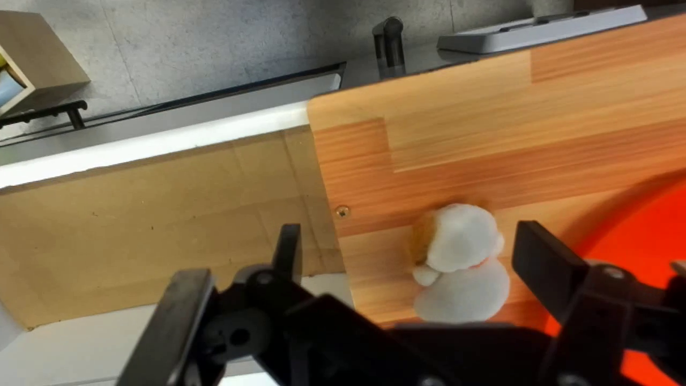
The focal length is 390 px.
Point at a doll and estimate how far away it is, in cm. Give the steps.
Location: (465, 238)
Edge pixels: (414, 264), (499, 261)
Size in the image = √((499 − 414)² + (264 − 261)²) = 85 px
Physical size ≈ 4.4 cm
Depth = focal length × physical size ÷ size in the image = 390 × 4.4 ÷ 85 = 20.2 cm
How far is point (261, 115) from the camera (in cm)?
20.8
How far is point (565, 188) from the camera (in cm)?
20.7
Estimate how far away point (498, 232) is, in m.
0.21
